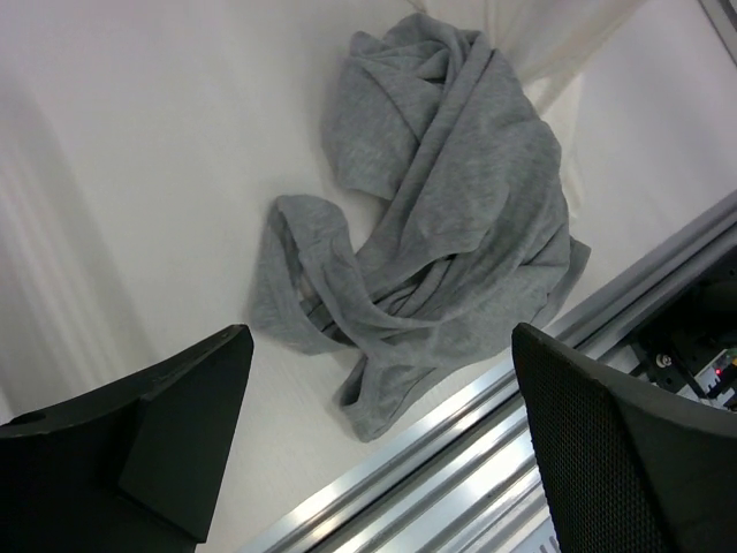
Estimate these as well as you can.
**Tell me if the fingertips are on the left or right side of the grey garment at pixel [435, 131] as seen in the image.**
Left

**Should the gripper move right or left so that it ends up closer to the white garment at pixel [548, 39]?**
Right

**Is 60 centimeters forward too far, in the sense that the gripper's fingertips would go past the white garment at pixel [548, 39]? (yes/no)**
Yes

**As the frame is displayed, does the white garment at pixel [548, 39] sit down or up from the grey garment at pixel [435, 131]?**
Up

